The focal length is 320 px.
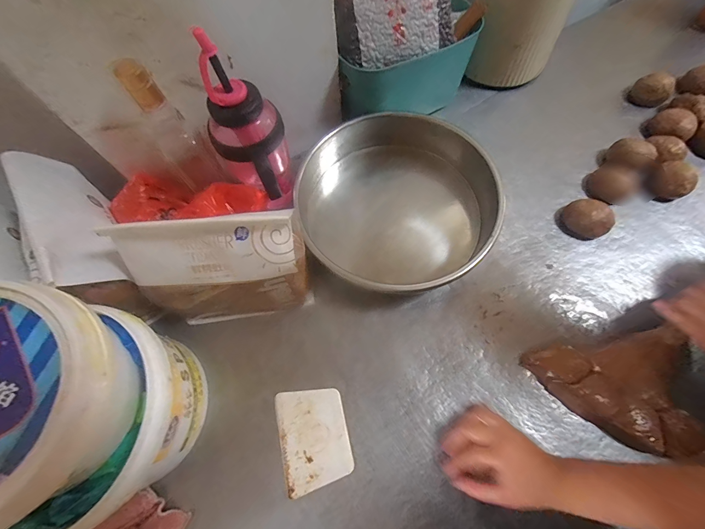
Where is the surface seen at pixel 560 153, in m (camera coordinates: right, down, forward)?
(0.401, -0.214, 0.619)

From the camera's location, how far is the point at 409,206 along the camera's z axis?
2.076 ft

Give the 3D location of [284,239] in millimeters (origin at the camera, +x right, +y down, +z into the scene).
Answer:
(-82, -30, 384)

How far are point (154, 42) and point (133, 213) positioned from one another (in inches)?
8.97

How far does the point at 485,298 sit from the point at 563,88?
496 millimetres

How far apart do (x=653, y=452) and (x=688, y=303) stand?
0.20m

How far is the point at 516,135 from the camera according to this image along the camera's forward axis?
62.9 cm

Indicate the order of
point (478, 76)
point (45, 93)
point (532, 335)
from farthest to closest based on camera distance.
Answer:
1. point (478, 76)
2. point (532, 335)
3. point (45, 93)

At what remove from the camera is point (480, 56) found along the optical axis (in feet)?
2.11

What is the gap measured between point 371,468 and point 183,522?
251 millimetres

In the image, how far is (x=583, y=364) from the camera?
0.46 metres

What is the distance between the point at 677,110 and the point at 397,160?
19.97 inches

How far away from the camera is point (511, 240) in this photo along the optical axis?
547 millimetres

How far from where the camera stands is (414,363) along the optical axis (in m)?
0.48

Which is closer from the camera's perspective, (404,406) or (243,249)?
(243,249)

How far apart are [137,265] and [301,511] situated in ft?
1.24

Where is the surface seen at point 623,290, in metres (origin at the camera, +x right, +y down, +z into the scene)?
(0.433, 0.042, 0.513)

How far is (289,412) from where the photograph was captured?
46.1cm

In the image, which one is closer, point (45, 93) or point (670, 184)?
point (45, 93)

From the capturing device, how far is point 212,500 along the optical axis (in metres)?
0.43

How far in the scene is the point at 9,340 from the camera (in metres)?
0.27

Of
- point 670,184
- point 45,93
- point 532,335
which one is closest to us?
point 45,93
